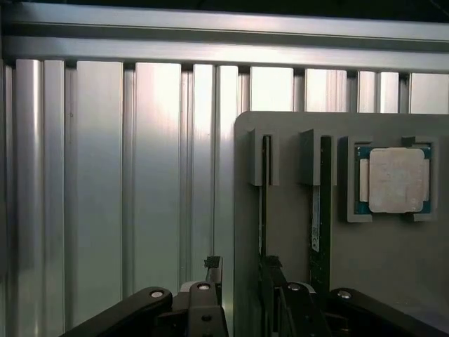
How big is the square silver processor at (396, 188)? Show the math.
True span ≈ 4.4 cm
Edges: (396, 147), (396, 213)
Span in pixels = 213 − 147 = 66 px
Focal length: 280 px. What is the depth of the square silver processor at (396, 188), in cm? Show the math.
Distance = focal length × true span ÷ span in pixels = 280 × 4.4 ÷ 66 = 18.7 cm
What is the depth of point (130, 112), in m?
0.192
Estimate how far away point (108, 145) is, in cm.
19.0
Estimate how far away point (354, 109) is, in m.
0.203
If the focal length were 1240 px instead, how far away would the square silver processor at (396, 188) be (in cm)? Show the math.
Distance = focal length × true span ÷ span in pixels = 1240 × 4.4 ÷ 66 = 82.7 cm
